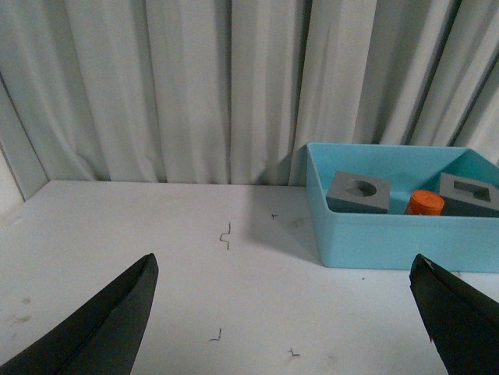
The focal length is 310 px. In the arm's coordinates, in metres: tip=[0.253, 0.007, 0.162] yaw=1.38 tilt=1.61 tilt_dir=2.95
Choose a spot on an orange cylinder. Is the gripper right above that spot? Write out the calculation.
Orange cylinder: at (425, 201)
Where the gripper would land: below the image
Gap right in the image ≈ 0.256 m
Gap up in the image ≈ 0.312 m
Image right, in the arm's axes = (cos(yaw), sin(yaw)) = (cos(1.38), sin(1.38)) = (0.190, 0.982)
Image up, in the arm's axes = (-sin(yaw), cos(yaw)) = (-0.982, 0.190)
Move = gap right * image right + gap up * image up = 0.256 * (0.190, 0.982) + 0.312 * (-0.982, 0.190) = (-0.258, 0.311) m
Goal = tip + move = (0.253, 0.007) + (-0.258, 0.311) = (-0.005, 0.318) m
Distance to move = sqrt((-0.258)^2 + 0.311^2) = 0.404 m
Lined up (within 0.02 m)? 0.404 >= 0.02, so no
